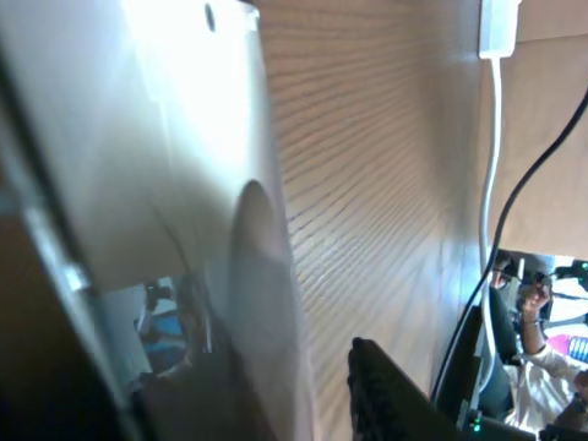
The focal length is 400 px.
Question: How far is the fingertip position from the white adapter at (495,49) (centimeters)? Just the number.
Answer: 37.5

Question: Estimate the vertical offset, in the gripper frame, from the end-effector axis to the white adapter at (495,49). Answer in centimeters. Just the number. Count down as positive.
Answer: -5.4

